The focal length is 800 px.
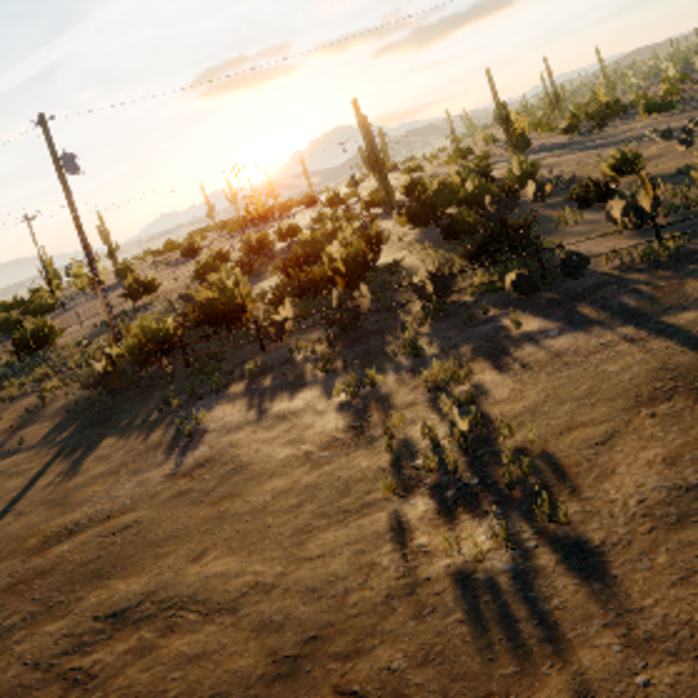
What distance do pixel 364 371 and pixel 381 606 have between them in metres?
8.86

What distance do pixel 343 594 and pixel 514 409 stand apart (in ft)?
14.7

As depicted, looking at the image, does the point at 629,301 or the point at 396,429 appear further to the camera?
the point at 629,301

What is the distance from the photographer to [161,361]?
76.4 ft

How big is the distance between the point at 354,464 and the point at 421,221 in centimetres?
2705

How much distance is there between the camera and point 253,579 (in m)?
9.49

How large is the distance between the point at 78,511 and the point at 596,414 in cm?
850

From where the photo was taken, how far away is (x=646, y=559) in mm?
7312

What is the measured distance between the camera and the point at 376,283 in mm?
25487

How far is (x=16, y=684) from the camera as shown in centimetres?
900

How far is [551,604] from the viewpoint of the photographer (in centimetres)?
717

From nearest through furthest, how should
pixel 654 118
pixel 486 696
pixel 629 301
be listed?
pixel 486 696
pixel 629 301
pixel 654 118

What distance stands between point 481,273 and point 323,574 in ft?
44.0

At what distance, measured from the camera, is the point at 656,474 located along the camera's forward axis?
338 inches

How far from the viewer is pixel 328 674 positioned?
7328mm

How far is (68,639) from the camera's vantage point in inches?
377

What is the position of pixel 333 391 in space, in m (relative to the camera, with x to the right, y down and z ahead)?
(-0.28, 0.70, 15.30)

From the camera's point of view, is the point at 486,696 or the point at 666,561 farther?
the point at 666,561

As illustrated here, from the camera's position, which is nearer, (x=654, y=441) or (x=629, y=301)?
(x=654, y=441)

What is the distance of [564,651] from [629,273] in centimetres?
1245

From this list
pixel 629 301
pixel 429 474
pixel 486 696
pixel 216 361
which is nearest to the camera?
pixel 486 696

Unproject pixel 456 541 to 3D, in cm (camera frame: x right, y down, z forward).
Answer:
(108, 185, 838)

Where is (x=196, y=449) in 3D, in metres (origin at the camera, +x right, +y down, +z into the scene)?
(-2.81, 1.74, 15.21)
